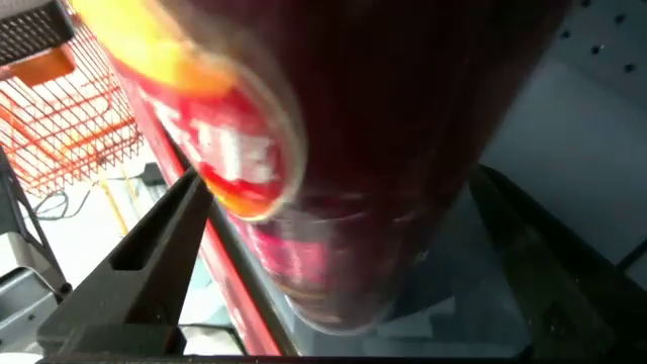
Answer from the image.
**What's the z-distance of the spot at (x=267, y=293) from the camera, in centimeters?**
20

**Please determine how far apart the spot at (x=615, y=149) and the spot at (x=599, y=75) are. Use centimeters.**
5

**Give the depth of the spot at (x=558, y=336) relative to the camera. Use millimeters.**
76

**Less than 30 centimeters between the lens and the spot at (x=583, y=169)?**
Yes

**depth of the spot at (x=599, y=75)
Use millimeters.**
230

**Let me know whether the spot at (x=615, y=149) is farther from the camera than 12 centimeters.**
Yes

